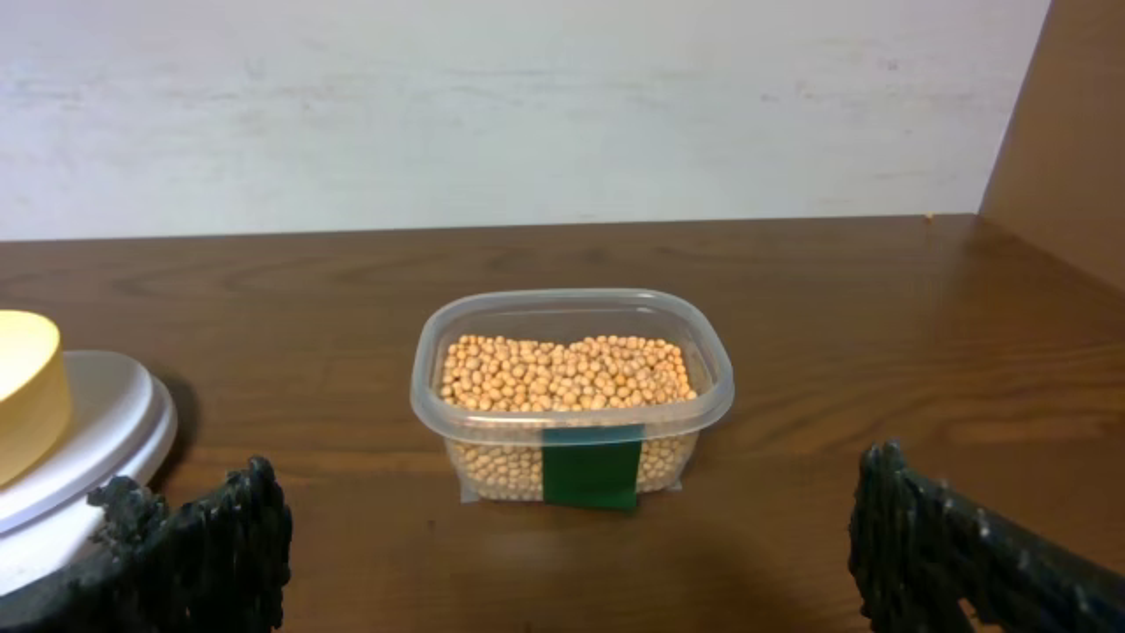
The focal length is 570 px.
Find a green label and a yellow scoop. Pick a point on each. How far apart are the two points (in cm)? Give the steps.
Green label: at (587, 466), depth ≈ 27.4 cm
Yellow scoop: at (32, 375), depth ≈ 25.5 cm
Difference in the image plane ≈ 25.6 cm
Depth difference = 27.4 − 25.5 = 1.9 cm
Distance = √(difference in the image plane² + depth difference²) = √(25.6² + 1.9²) = 25.7 cm
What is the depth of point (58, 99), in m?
0.516
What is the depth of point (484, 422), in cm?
25.5
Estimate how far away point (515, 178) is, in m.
0.588
